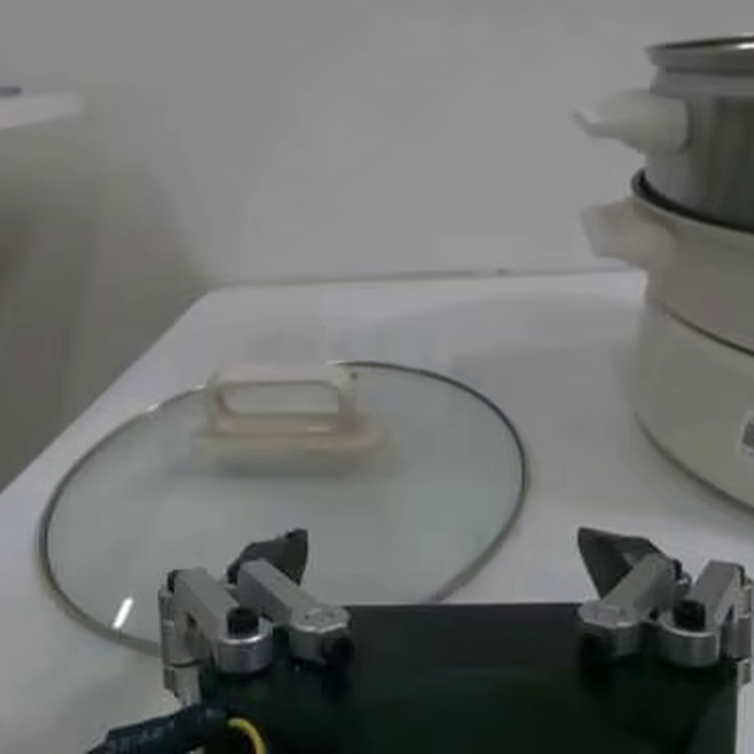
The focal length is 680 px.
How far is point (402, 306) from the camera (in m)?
0.66
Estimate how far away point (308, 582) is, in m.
0.33
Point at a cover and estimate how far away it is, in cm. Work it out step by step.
Pixel: (285, 494)
Edge pixels: (40, 539), (523, 450)
Span in pixels = √((523 − 40)² + (539 − 450)²) = 491 px
Actual span ≈ 28.5 cm
Depth = focal length × actual span / span in pixels = 680 × 28.5 / 491 = 39.5 cm
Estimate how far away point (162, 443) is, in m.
0.45
